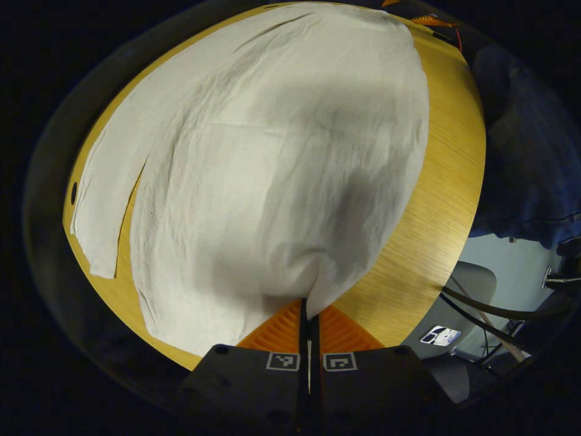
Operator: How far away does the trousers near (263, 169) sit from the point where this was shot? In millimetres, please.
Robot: 130 millimetres.
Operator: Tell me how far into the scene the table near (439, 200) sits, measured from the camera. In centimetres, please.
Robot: 11.0 centimetres.
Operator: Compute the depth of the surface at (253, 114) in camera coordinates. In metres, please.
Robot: 0.130 metres.
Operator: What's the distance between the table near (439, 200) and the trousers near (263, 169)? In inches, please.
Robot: 5.1 inches.
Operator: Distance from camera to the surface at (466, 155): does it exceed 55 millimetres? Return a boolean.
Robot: True
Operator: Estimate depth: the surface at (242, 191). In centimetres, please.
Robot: 13.3 centimetres.
